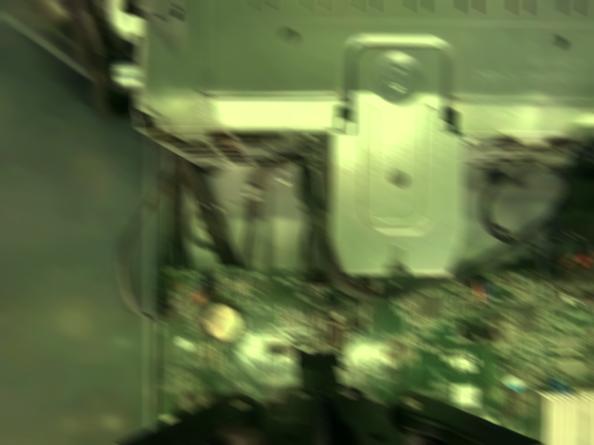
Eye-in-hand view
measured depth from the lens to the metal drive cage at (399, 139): 135 mm
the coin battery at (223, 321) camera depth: 213 mm
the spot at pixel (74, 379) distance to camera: 139 mm
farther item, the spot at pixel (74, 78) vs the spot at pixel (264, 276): the spot at pixel (264, 276)
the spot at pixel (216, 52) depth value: 134 mm
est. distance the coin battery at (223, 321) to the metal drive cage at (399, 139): 141 mm
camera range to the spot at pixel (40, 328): 116 mm
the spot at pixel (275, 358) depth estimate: 219 mm
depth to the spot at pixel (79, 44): 125 mm
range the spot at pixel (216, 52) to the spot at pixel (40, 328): 112 mm
